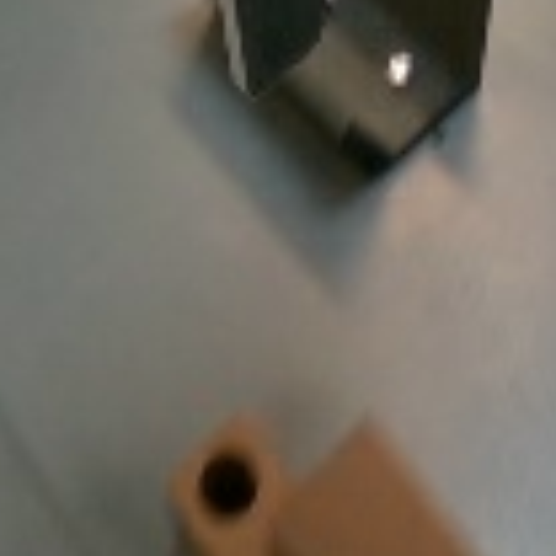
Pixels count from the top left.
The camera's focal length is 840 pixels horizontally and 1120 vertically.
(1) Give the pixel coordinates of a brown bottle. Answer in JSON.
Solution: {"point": null}
